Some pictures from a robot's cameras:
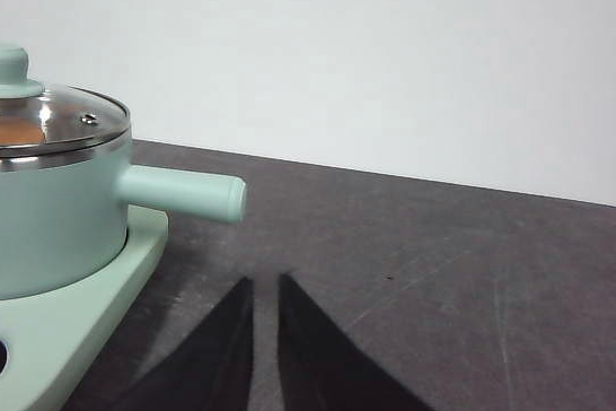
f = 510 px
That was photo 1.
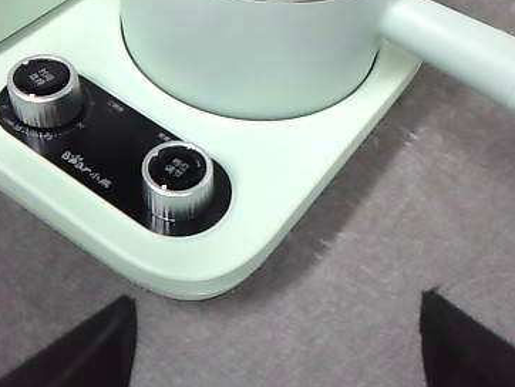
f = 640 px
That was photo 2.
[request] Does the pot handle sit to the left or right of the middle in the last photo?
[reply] Right.
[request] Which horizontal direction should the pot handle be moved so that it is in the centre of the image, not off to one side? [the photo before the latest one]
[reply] Right.
